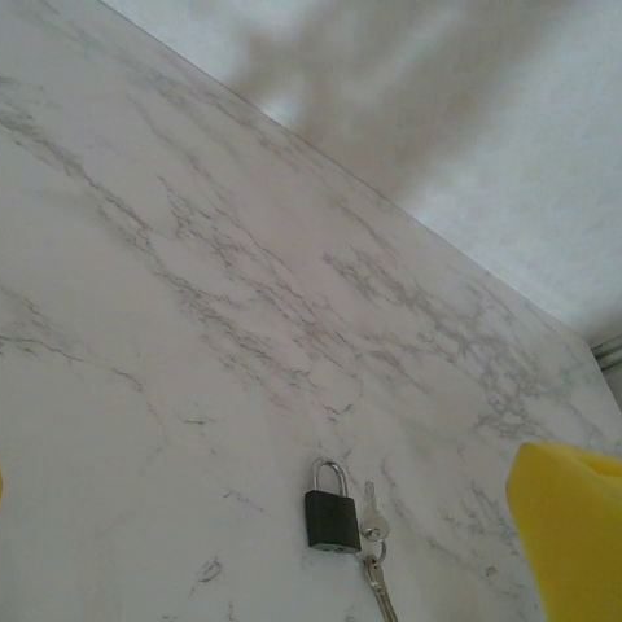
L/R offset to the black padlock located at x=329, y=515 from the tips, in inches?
My estimate is 1.6 inches right.
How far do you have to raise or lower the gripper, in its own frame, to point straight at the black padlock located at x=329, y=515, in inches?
Move 6.2 inches down.
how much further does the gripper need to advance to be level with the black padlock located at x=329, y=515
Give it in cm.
It's 11.4 centimeters.
